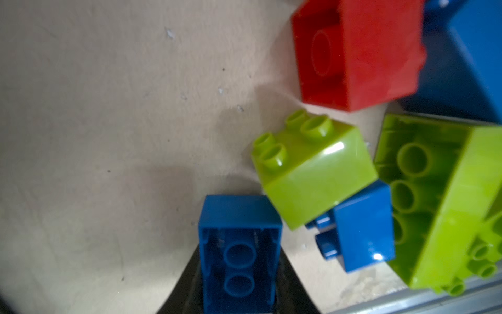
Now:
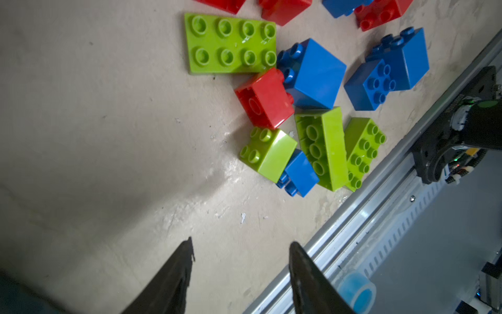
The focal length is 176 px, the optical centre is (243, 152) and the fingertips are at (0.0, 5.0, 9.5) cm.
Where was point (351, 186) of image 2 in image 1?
[442, 288]
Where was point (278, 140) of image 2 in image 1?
[342, 149]
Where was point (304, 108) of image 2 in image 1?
[415, 107]
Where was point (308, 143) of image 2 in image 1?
[392, 175]
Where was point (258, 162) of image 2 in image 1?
[278, 171]
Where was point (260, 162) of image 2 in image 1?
[281, 172]
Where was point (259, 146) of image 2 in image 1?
[291, 143]
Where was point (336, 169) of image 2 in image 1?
[439, 251]
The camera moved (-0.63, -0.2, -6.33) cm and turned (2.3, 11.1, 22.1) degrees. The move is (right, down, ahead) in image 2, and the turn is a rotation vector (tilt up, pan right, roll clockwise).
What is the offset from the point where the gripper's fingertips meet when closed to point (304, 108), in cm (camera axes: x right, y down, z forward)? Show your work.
In image 1: (415, 107)
Lens distortion: small
With the camera's turn undone = (415, 107) rotated by (-2.3, -11.1, -22.1) degrees = (335, 74)
Disparity in y = 74 - 108 = -34 px
Pixels from centre = 74 - 152 = -78 px
Depth = (focal length * move down - pixels from centre * move ahead) / disparity = (176 * (-0.2) - (-78) * (-6.33)) / (-34) = (-35.2 - 493.74) / (-34) = -528.94 / (-34) = 15.6 cm
Right of the camera: about 5.4 cm
Down from the camera: about -3.7 cm
Offset = (right, down, depth) - fingertips = (5.4, -3.7, 15.6) - (0.0, 5.0, 9.5) = (5.4, -8.7, 6.1) cm
Is that point where the fingertips would close? no
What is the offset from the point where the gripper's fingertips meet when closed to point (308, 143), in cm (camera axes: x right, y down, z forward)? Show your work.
In image 1: (392, 175)
Lens distortion: small
With the camera's turn undone = (392, 175) rotated by (-2.3, -11.1, -22.1) degrees = (341, 134)
Disparity in x = 341 - 308 = 33 px
Pixels from centre = 341 - 243 = 98 px
Depth = (focal length * move right - pixels from centre * move ahead) / disparity = (176 * (-0.63) - 98 * (-6.33)) / 33 = (-110.88 - (-620.34)) / 33 = 509.46 / 33 = 15.4 cm
Right of the camera = (x - centre x) * depth / focal length = (308 - 243) * 15.4 / 176 = 5.7 cm
Down from the camera = (y - centre y) * depth / focal length = (143 - 152) * 15.4 / 176 = -0.8 cm
Offset = (right, down, depth) - fingertips = (5.7, -0.8, 15.4) - (0.0, 5.0, 9.5) = (5.7, -5.8, 5.9) cm
Is that point where the fingertips would close? no
